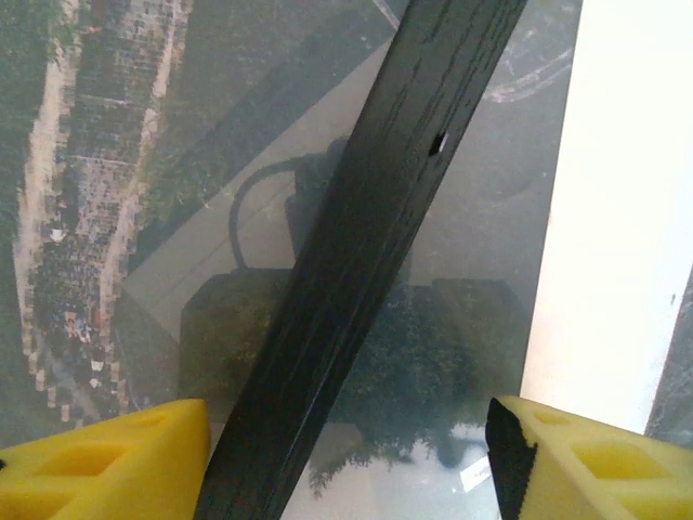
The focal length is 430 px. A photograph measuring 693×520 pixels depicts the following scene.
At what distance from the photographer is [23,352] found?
0.344 ft

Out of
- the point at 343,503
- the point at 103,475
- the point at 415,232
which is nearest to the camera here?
the point at 103,475

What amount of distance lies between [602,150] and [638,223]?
20 millimetres

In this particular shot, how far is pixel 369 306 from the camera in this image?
0.293 feet

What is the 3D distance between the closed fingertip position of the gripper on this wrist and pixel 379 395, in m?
0.014

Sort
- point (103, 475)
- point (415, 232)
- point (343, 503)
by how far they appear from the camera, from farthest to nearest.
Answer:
1. point (343, 503)
2. point (415, 232)
3. point (103, 475)

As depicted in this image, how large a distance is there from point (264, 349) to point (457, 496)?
2.64 inches

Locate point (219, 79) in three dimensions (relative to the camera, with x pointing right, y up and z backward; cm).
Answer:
(-2.7, 4.0, -9.3)

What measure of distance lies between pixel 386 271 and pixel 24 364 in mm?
93

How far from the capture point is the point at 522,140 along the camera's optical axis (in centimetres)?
9.6

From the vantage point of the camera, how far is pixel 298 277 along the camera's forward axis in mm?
83

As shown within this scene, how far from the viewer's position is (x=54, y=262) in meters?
0.101

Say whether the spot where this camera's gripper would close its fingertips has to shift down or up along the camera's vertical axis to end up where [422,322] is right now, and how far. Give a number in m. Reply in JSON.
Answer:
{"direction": "up", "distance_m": 0.020}

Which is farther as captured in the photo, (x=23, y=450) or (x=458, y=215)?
(x=458, y=215)

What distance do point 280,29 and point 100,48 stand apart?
0.040 m

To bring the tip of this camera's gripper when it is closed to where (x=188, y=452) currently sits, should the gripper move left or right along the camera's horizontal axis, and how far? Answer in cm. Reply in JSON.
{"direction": "left", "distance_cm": 3.1}

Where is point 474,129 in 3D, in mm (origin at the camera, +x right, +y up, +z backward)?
(30, 30, -96)

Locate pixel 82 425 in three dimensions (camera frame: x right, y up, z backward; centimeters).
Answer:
(-6.6, -4.2, -10.8)

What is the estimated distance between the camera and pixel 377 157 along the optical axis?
79 millimetres

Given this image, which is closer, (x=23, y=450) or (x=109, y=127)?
(x=23, y=450)

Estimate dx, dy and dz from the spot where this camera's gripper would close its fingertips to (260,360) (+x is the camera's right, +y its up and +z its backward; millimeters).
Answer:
(-18, 14, 6)

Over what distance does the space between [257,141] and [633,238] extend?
90mm

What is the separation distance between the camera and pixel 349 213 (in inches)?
3.19

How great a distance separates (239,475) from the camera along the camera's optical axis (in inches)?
3.70

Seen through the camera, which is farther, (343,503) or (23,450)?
(343,503)

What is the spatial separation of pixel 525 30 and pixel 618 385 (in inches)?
3.40

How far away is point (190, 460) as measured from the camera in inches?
3.24
